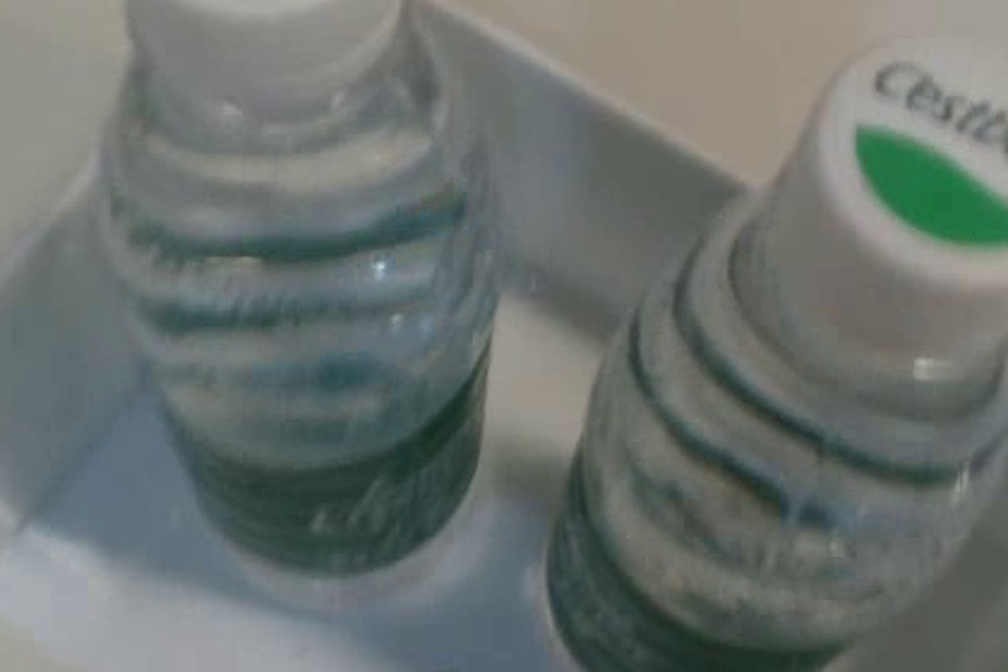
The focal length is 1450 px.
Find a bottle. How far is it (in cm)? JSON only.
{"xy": [807, 399], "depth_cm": 18.0}
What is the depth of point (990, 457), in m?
0.192
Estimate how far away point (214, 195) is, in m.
0.192
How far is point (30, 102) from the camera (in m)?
0.377
